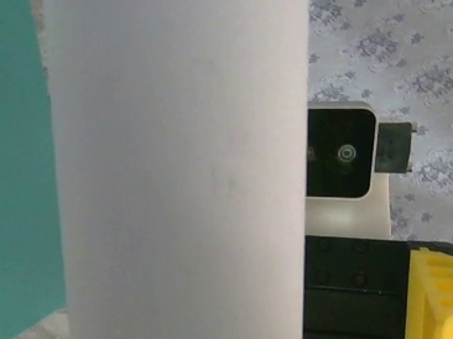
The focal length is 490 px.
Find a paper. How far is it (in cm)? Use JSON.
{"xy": [180, 37], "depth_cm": 4.8}
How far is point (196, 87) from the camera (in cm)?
4.8
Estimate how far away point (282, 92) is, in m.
0.052
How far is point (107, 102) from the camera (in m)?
0.050
